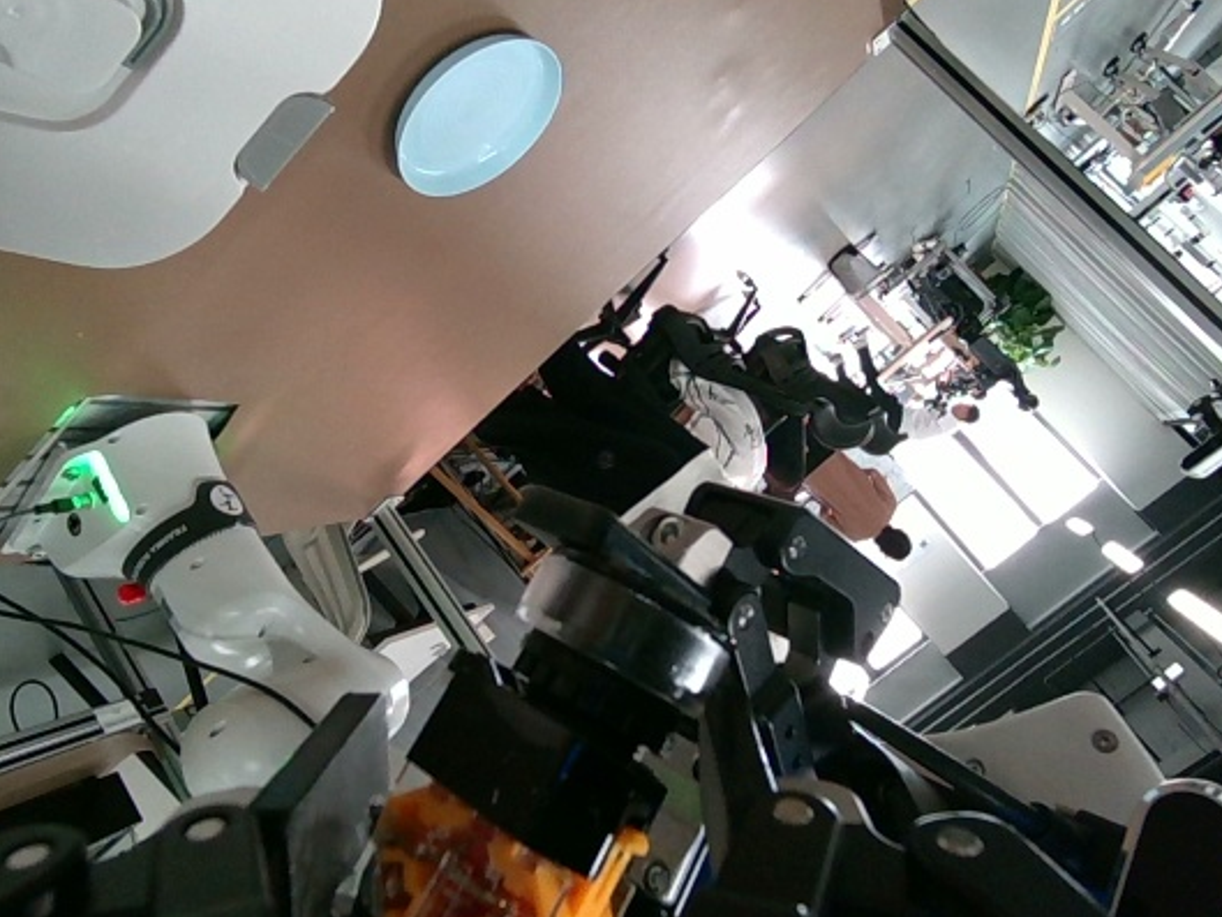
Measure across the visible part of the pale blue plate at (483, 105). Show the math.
Physical size ≈ 18.2 cm
Edge pixels: (407, 183), (544, 45)
Size in the image = √((544 − 407)² + (183 − 45)²) = 194 px
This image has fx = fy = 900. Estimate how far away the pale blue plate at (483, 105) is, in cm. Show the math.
Distance from the camera = focal length × physical size ÷ size in the image = 900 × 18.2 ÷ 194 = 84.4 cm
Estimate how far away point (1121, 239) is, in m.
1.23
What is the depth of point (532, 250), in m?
1.18
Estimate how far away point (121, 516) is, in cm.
85.0
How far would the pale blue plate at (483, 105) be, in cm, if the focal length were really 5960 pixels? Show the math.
Distance from the camera = focal length × physical size ÷ size in the image = 5960 × 18.2 ÷ 194 = 559.1 cm
